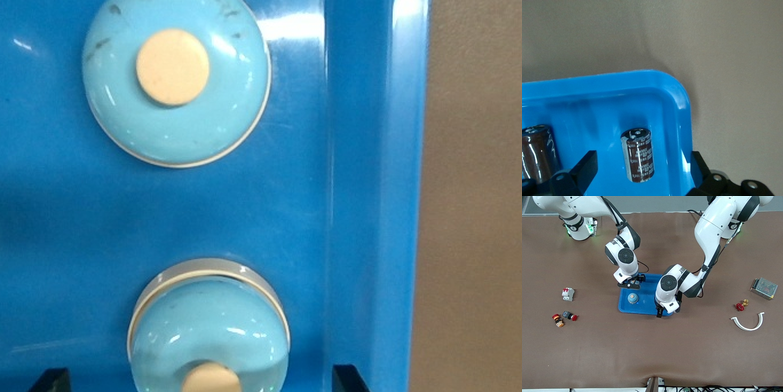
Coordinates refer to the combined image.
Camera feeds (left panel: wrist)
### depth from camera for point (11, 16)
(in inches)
6.0 inches

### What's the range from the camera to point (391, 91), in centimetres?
14.4 centimetres

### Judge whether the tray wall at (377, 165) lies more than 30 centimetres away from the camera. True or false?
false

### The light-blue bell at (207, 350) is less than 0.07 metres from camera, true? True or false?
false

